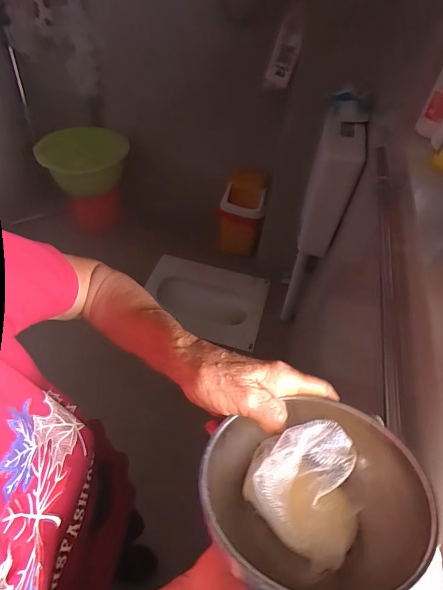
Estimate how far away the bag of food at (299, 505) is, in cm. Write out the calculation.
Edges: (314, 419), (314, 570)
True size ≈ 9.4 cm
Size in pixels = 570 - 419 = 151 px
Focal length ≈ 350 px
Distance from the camera = focal length * true size / size in pixels = 350 * 9.4 / 151 = 21.8 cm
